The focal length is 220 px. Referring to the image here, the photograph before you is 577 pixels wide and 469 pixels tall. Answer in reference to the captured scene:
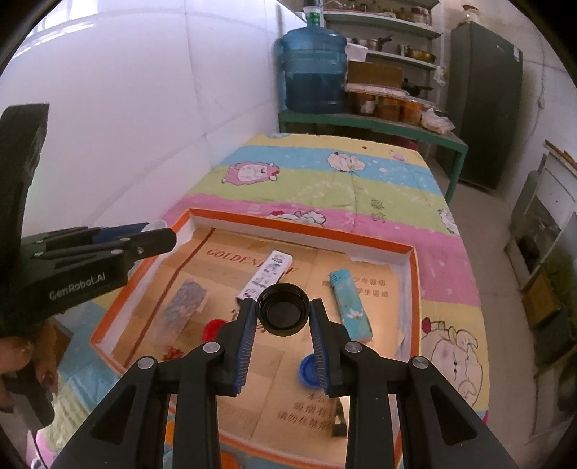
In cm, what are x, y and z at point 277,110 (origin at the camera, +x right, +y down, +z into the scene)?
(-3.0, -54.9, 77.7)

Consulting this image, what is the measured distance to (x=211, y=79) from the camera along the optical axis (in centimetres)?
37.7

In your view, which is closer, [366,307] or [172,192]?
[366,307]

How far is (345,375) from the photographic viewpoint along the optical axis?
6.4 cm

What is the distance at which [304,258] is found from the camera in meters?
0.258

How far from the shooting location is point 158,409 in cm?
4.7

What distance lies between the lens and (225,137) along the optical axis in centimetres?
50.5

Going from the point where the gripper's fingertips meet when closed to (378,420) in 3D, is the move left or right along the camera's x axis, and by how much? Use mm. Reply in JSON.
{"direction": "right", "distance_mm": 23}

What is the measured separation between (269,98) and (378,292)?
0.771 m

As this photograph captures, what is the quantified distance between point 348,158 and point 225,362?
490mm

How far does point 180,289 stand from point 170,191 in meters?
0.243

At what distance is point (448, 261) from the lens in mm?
244

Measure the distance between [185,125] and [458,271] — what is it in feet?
1.715

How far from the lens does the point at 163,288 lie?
231 mm

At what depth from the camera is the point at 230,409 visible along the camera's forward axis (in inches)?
5.78

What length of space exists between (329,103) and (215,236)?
30.48 inches

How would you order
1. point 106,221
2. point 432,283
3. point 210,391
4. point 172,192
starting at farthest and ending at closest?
1. point 172,192
2. point 106,221
3. point 432,283
4. point 210,391

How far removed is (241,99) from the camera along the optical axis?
0.520 meters

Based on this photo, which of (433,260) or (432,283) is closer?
(432,283)

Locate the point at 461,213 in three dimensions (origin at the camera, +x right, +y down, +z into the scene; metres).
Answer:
(1.202, -0.225, 1.149)

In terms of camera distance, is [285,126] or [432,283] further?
[285,126]

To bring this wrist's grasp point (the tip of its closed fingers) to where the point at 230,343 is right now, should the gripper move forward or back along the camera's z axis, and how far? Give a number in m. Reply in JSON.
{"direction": "back", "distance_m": 0.053}

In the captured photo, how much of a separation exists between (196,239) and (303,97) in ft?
2.619

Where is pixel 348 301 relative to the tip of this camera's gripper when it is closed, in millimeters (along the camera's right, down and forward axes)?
(59, 15, 71)

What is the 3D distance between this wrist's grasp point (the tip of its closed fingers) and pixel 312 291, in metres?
0.100

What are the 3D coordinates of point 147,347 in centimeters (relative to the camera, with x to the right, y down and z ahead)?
(-14.4, 10.6, 18.3)

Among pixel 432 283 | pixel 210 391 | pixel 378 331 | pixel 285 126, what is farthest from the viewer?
pixel 285 126
